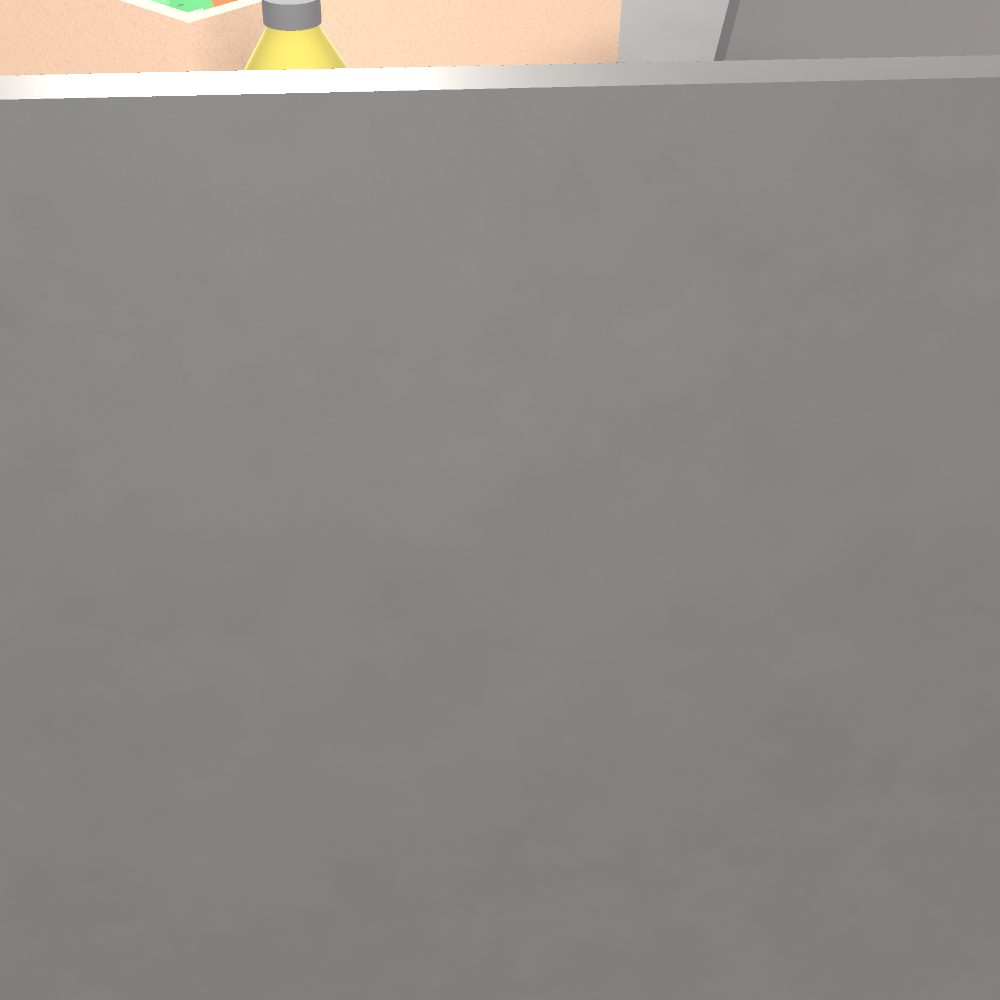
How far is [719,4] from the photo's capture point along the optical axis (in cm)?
113.1

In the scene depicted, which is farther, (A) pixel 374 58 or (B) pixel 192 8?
(B) pixel 192 8

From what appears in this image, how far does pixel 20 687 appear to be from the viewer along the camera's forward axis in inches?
20.13

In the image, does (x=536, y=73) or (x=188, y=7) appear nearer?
(x=536, y=73)

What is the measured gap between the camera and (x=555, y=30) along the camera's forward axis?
933mm

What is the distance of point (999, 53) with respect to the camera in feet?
2.68

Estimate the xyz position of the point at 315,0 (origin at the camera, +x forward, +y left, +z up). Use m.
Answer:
(0.670, 0.094, 0.254)

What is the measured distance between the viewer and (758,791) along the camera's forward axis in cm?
60.3

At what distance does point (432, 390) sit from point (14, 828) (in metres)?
0.28

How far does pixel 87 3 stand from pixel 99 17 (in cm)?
1.1

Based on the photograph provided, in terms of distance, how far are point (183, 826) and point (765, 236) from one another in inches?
13.69

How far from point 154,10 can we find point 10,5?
0.14 metres

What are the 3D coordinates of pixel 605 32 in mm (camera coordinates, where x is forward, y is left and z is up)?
(982, -78, 348)

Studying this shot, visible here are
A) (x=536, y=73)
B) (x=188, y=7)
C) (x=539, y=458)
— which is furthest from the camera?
(x=188, y=7)

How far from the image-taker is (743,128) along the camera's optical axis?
0.41 m

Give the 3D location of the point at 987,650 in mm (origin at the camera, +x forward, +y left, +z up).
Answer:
(564, -208, -64)

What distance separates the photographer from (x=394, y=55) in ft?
2.68

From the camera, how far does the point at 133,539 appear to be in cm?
47.5

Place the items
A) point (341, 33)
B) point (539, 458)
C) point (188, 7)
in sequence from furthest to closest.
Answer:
point (188, 7), point (341, 33), point (539, 458)

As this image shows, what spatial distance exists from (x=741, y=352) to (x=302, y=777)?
25.9cm

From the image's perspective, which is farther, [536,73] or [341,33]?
[341,33]

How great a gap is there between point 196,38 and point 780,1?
421mm

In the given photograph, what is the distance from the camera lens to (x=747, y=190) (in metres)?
0.42
